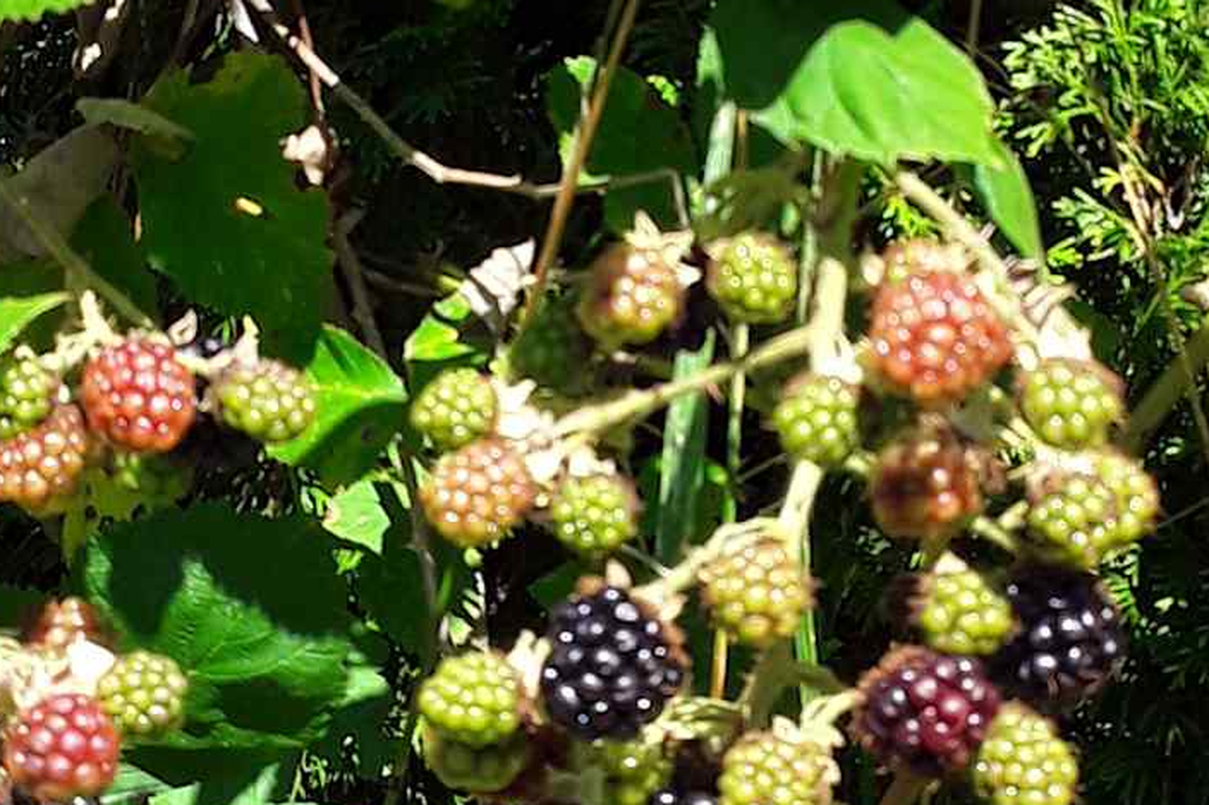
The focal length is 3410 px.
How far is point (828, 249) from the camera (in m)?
0.440
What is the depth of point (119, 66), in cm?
59.7
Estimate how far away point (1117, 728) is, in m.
0.512
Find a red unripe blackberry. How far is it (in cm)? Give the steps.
Location: (924, 711)
Edge pixels: (850, 721), (1002, 699)
Size in pixels = sqrt((1002 - 850)^2 + (721 - 699)^2) = 154 px
Actual size ≈ 1.9 cm
Distance = focal length * actual size / size in pixels = 3410 * 1.9 / 154 = 42.1 cm
